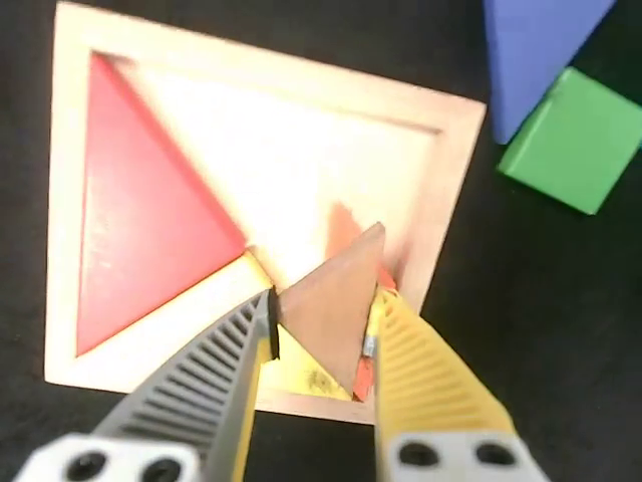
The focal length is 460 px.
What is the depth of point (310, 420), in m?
0.173
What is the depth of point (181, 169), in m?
0.136
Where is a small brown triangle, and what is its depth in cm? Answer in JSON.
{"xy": [341, 282], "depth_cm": 12.3}
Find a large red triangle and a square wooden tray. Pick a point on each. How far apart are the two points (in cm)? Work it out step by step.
Large red triangle: pixel (141, 211), depth ≈ 14.0 cm
Square wooden tray: pixel (262, 70), depth ≈ 13.1 cm
Offset in the image plane ≈ 5.5 cm
Depth offset = 14.0 - 13.1 = 0.9 cm
Distance = √(offset in the image plane² + depth offset²) = √(5.5² + 0.9²) = 5.6 cm
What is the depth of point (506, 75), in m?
0.132
